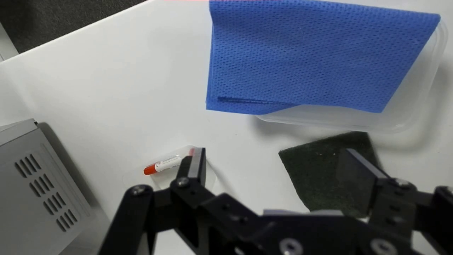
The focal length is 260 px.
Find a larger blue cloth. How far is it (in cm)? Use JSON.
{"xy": [311, 54], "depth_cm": 25.4}
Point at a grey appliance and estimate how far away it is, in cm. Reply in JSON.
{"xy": [35, 185], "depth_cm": 52.9}
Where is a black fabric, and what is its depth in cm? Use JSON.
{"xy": [329, 166], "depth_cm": 36.0}
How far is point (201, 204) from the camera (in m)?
0.095
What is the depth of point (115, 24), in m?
0.393
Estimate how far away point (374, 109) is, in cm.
27.6
